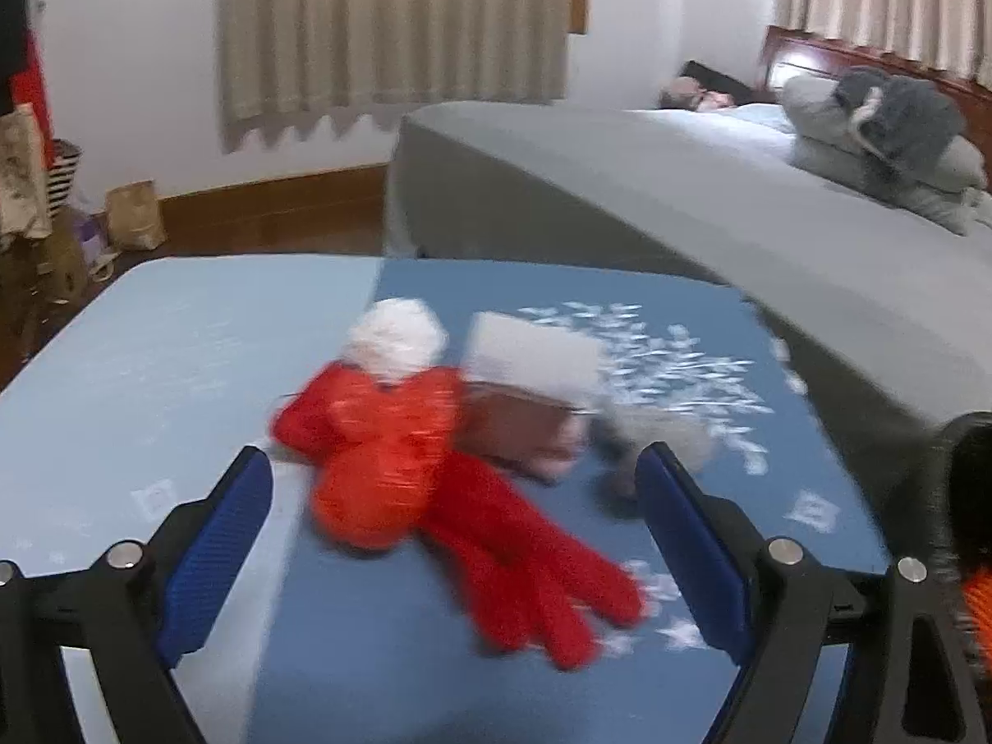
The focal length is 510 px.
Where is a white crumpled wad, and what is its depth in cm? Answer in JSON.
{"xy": [397, 338], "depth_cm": 28.7}
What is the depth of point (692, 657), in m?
0.149
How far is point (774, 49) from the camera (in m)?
2.040
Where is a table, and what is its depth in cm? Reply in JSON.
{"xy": [323, 720], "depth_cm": 13.1}
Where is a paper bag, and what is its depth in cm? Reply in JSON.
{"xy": [134, 215], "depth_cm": 163.5}
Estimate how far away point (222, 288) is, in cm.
39.9
